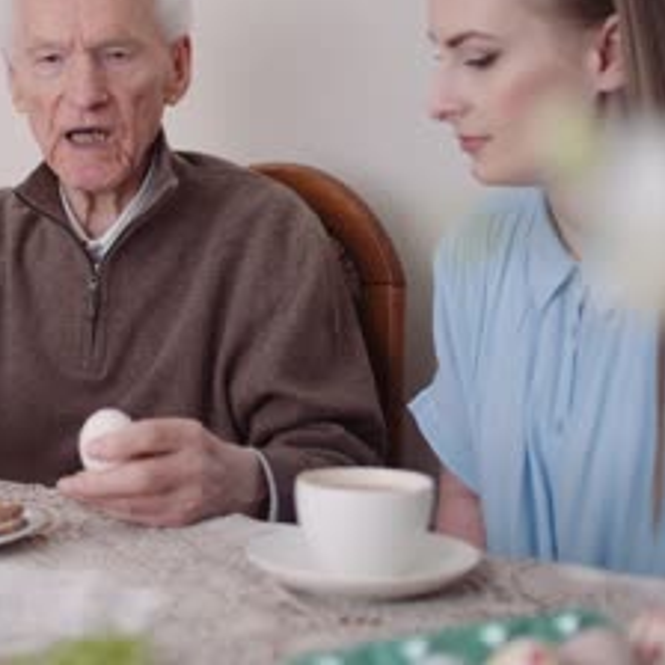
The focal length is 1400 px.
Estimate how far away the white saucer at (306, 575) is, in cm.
97.5
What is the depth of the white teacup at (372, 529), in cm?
94.9
